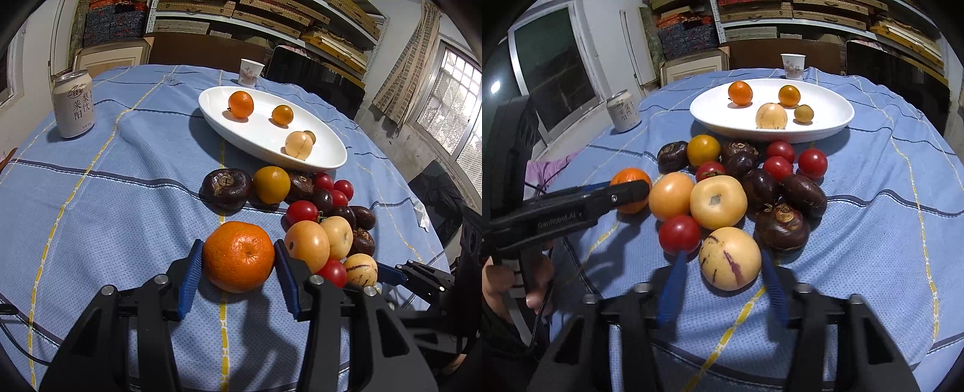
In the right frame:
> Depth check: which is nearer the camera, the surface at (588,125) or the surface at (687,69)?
The surface at (588,125)
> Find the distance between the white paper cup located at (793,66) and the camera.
Roughly 387 mm
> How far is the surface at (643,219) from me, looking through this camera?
Roughly 169 mm
